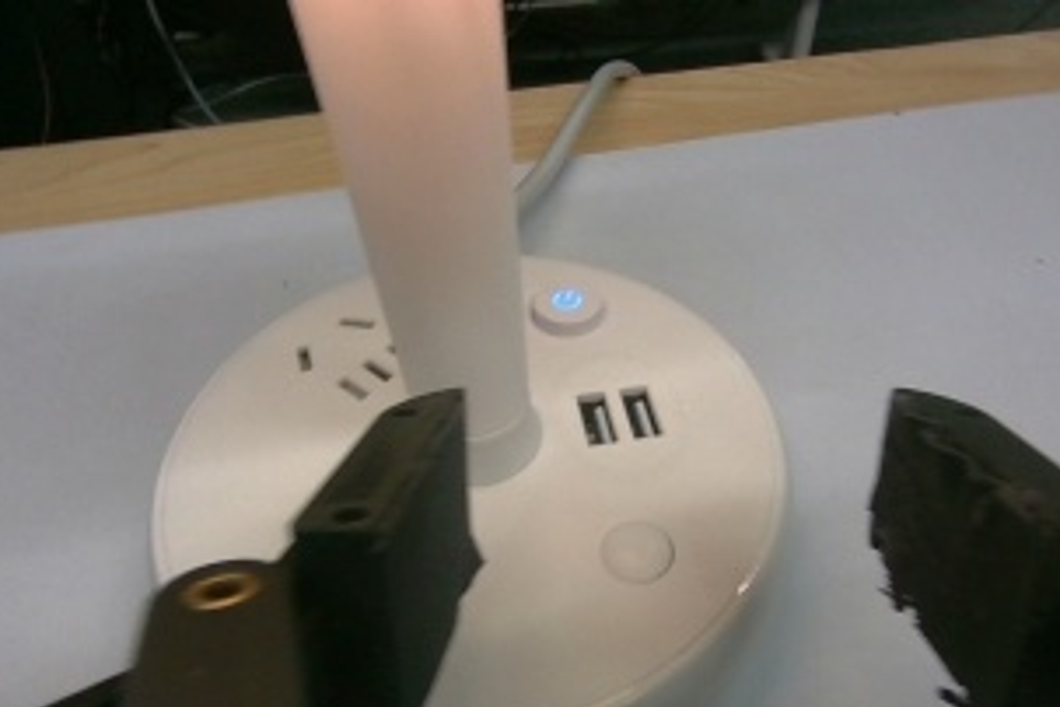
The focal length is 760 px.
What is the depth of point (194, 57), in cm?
137.4
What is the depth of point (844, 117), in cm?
31.6
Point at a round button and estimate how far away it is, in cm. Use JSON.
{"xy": [638, 551], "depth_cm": 12.5}
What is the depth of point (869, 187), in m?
0.253
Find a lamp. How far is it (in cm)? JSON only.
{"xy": [627, 463], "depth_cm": 13.6}
